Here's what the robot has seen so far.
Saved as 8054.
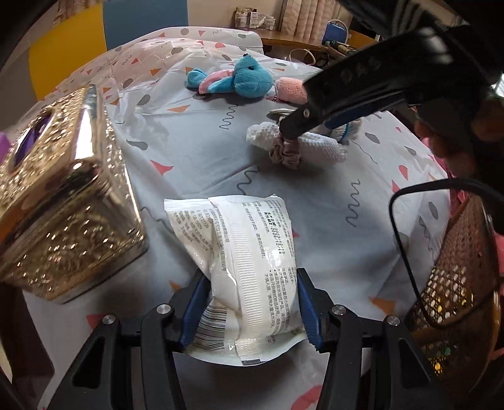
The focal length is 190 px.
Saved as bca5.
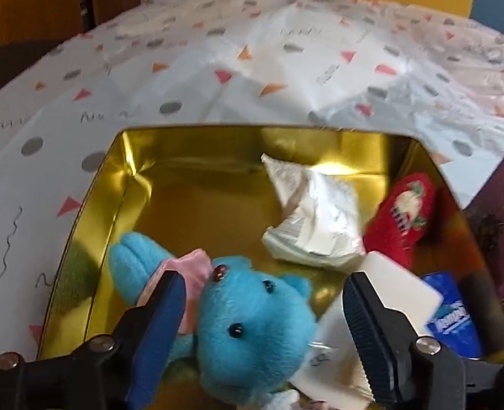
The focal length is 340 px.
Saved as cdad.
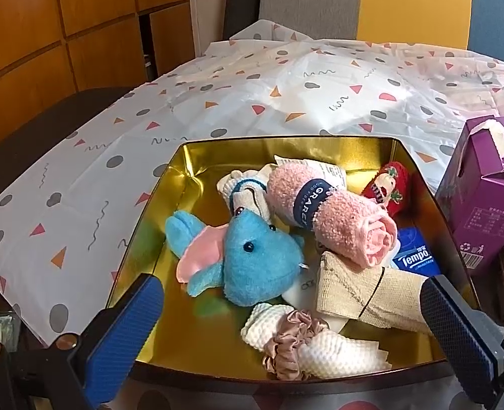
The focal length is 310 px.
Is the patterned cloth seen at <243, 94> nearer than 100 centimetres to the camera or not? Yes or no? yes
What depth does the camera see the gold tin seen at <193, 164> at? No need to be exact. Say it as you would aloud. forty centimetres
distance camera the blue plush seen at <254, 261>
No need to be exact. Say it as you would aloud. twenty-two centimetres
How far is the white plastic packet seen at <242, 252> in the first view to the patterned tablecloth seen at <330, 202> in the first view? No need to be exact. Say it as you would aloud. thirteen centimetres
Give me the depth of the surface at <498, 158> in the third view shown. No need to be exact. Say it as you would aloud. eighteen centimetres
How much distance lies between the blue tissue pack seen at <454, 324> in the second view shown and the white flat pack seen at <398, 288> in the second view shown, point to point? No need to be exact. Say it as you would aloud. five centimetres
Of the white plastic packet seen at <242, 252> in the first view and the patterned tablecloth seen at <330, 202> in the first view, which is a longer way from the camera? the patterned tablecloth
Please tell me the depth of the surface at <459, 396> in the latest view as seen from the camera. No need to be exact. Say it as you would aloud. sixteen centimetres
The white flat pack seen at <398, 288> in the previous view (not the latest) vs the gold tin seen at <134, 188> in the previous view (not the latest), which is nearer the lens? the white flat pack
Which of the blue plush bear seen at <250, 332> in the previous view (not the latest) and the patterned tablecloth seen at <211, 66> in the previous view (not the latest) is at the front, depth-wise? the blue plush bear
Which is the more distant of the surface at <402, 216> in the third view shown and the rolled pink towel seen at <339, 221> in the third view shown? the surface at <402, 216> in the third view shown
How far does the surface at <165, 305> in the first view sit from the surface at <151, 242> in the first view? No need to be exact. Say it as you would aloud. nine centimetres
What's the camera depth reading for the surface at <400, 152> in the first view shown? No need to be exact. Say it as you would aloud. twenty-seven centimetres
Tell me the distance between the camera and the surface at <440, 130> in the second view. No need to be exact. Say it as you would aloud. thirty-nine centimetres
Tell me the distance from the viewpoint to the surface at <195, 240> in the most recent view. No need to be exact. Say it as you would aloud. twenty-nine centimetres
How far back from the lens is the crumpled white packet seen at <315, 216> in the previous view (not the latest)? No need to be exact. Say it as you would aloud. twenty-two centimetres
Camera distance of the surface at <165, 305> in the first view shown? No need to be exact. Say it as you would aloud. eight centimetres
